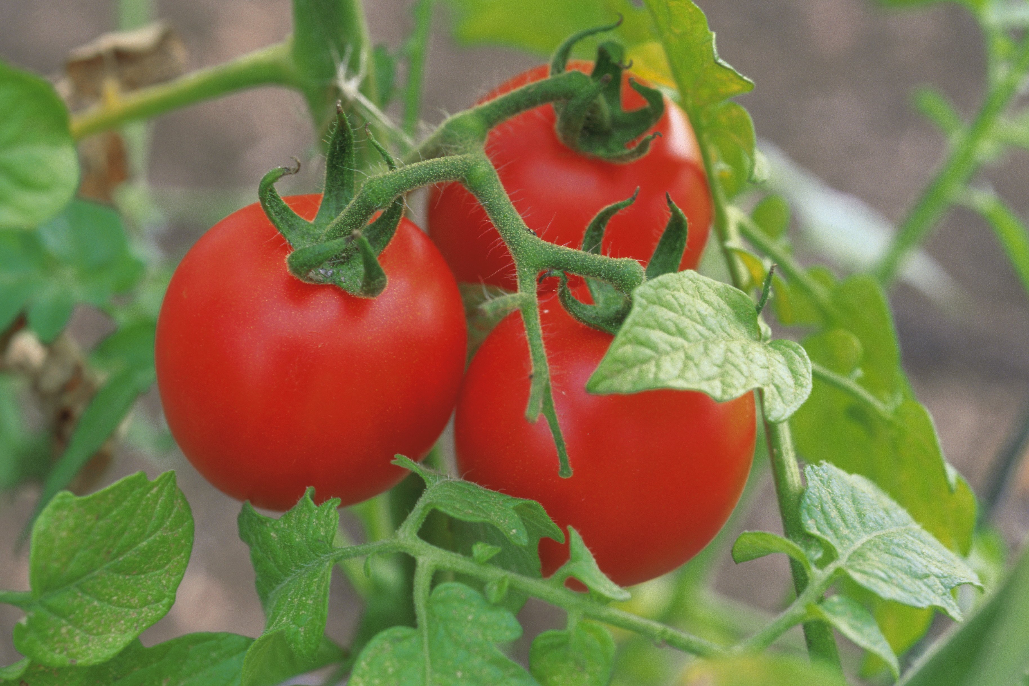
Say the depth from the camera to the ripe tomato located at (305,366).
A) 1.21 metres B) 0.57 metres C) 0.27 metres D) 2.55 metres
C

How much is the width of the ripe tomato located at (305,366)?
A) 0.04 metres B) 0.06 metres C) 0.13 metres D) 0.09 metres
B

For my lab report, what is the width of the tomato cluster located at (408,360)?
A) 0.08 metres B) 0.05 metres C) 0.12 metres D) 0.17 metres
C

